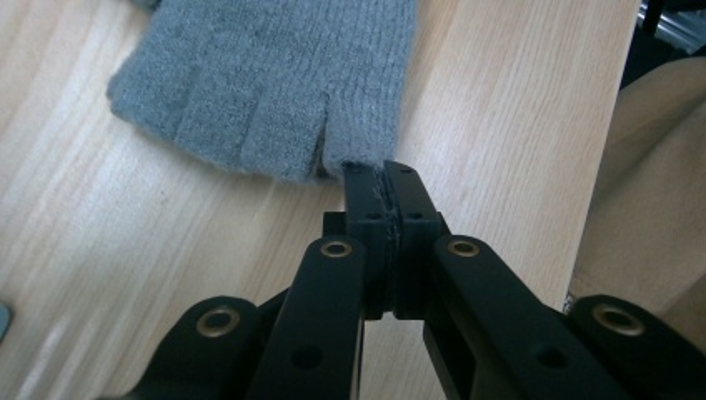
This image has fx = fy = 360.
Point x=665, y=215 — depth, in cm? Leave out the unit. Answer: 15.7
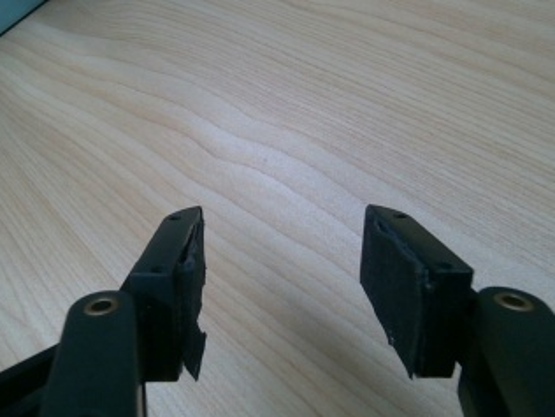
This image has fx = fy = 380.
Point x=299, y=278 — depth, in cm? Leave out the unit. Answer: 14.6
